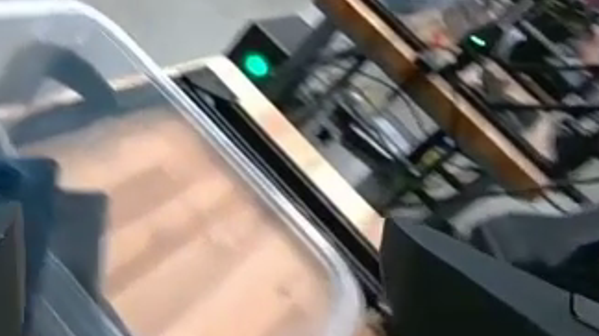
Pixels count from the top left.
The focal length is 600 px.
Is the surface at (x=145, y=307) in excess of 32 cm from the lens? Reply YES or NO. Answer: YES
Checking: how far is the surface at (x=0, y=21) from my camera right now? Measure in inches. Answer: 11.9 in
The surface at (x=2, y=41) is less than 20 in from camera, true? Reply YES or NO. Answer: YES
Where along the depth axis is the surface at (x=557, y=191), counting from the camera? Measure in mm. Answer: 1633 mm
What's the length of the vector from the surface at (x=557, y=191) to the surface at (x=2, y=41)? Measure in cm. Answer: 154.3 cm
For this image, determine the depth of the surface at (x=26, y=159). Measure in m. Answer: 0.166 m
